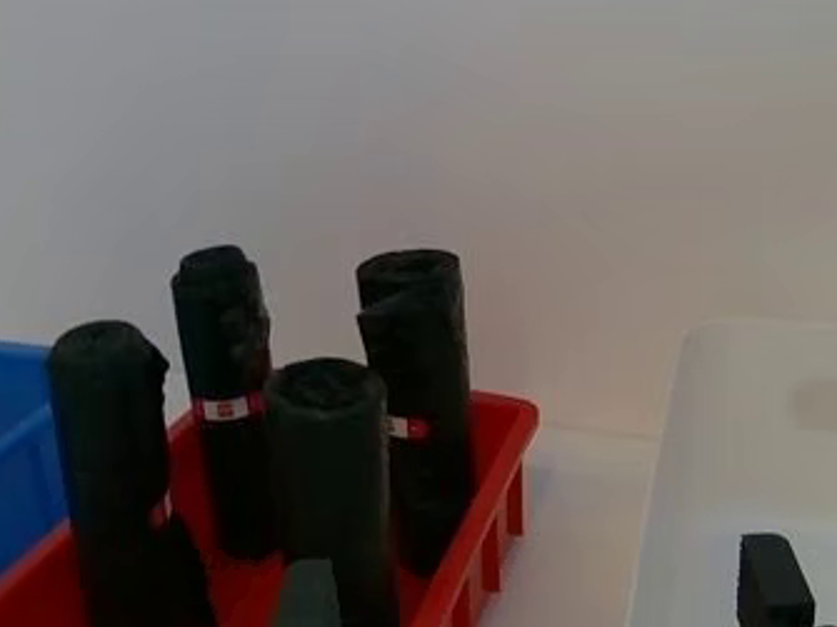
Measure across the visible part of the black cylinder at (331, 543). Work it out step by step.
True size ≈ 3.6 cm
Endpoints: (286, 547), (388, 540)
Size in the image = sqrt((388 - 286)^2 + (547 - 540)^2) = 102 px
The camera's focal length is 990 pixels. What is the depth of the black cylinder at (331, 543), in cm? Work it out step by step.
Depth = focal length * true size / size in the image = 990 * 3.6 / 102 = 34.9 cm
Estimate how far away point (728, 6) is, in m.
0.505
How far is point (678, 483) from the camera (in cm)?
47.9
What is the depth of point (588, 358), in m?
0.607
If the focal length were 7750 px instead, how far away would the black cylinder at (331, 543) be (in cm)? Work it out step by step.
Depth = focal length * true size / size in the image = 7750 * 3.6 / 102 = 273.5 cm
